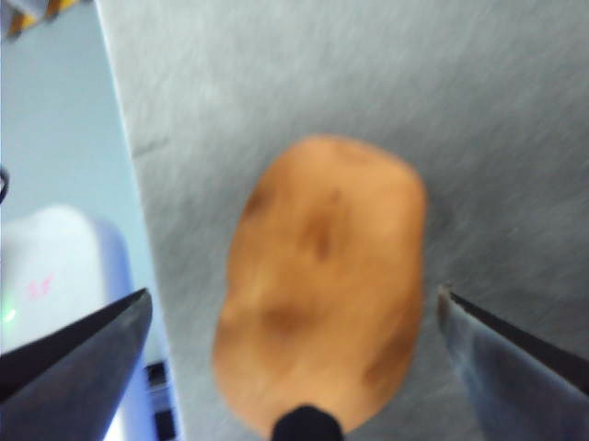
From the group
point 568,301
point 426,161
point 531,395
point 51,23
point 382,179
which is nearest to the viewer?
point 531,395

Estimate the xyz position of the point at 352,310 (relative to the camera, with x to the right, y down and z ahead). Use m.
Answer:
(0.012, 0.023, 0.103)

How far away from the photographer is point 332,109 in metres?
0.17

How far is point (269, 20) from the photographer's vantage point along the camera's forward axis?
0.19 meters

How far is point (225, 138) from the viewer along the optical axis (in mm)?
185

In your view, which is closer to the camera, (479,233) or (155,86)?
(479,233)

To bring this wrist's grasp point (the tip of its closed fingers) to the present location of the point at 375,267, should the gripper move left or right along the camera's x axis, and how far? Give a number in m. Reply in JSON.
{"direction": "right", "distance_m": 0.019}

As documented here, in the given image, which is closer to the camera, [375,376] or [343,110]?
[375,376]

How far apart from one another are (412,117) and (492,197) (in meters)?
0.04

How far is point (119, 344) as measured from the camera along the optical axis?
0.11 metres

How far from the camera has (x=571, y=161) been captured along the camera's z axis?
14.7cm

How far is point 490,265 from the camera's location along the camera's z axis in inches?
5.84

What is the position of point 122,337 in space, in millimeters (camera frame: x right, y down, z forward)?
(-46, 31, 108)

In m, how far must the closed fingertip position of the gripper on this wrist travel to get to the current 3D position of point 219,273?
0.05

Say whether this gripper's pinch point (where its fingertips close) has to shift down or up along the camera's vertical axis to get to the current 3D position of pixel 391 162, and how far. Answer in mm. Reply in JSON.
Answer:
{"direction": "up", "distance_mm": 42}

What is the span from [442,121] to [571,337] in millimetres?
88

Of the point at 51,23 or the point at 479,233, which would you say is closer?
the point at 479,233

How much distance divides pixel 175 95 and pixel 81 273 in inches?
3.70

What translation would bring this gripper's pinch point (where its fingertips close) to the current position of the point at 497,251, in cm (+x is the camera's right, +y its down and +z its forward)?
(7.0, -1.4, 1.5)

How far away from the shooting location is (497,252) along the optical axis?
14.8cm

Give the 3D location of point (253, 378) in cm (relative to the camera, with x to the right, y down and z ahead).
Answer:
(-1.2, 4.0, 10.5)

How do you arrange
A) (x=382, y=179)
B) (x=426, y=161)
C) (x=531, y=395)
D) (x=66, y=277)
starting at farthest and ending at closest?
(x=66, y=277) > (x=426, y=161) > (x=382, y=179) > (x=531, y=395)

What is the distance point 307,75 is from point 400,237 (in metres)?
0.10

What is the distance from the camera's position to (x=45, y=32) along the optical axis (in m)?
1.29

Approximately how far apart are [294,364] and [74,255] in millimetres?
142

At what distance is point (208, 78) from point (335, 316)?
13.8cm

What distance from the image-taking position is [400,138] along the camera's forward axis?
0.540 ft
